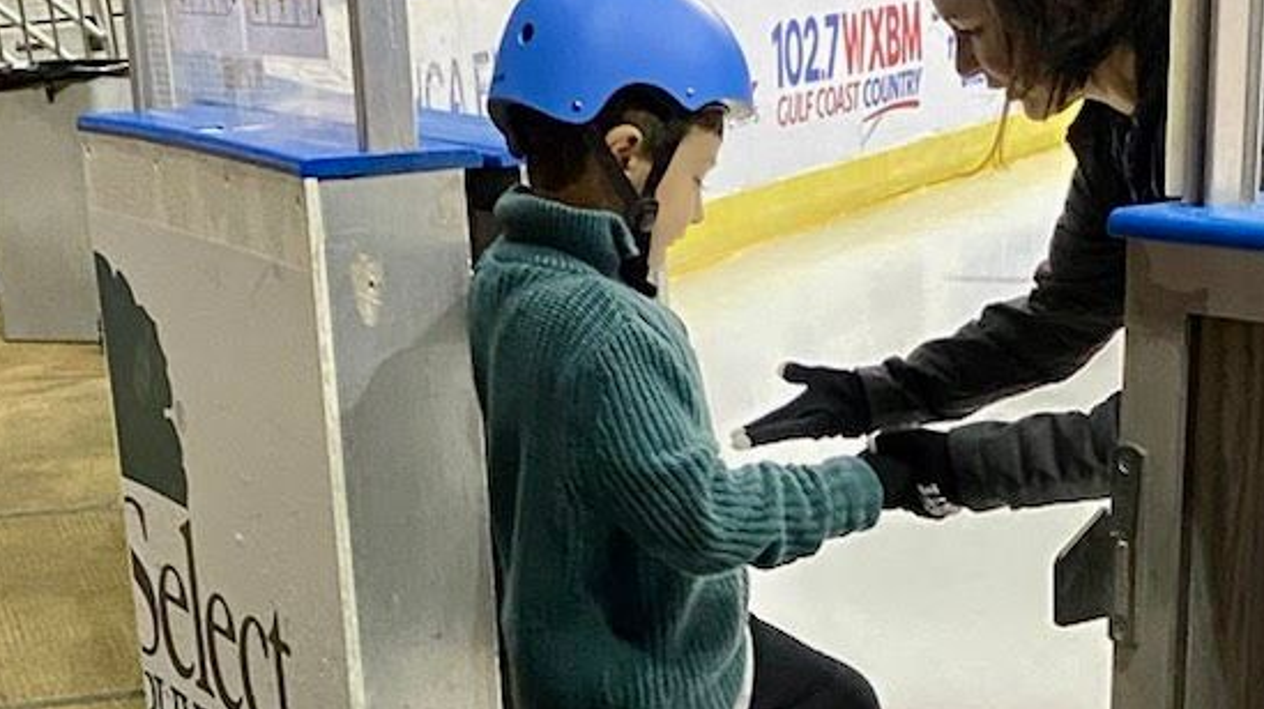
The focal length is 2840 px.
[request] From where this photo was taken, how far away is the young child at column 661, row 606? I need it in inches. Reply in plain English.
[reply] The camera is separated from the young child at column 661, row 606 by 103.6 inches.
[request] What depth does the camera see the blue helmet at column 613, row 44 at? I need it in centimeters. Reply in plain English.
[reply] The camera sees the blue helmet at column 613, row 44 at a depth of 251.9 centimeters.
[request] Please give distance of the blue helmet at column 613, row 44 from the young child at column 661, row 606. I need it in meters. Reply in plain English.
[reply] The actual distance between the blue helmet at column 613, row 44 and the young child at column 661, row 606 is close to 0.521 meters.
